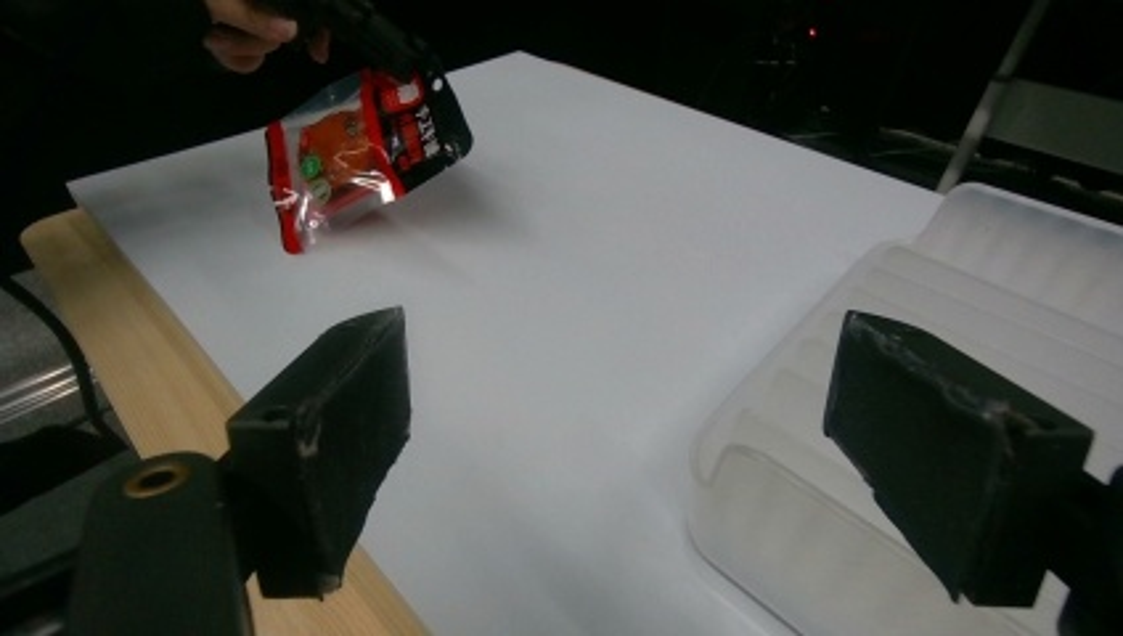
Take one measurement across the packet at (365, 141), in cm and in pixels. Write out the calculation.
Real span ≈ 15.1 cm
Edge pixels: (271, 195), (451, 93)
Span in pixels = √((451 − 271)² + (195 − 93)²) = 207 px
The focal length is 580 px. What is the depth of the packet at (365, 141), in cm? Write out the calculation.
Depth = focal length × real span / span in pixels = 580 × 15.1 / 207 = 42.3 cm
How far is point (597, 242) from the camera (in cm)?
41.7
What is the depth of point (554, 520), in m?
0.25
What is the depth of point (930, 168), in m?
1.82
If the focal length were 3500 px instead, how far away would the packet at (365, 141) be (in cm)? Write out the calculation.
Depth = focal length × real span / span in pixels = 3500 × 15.1 / 207 = 255.3 cm
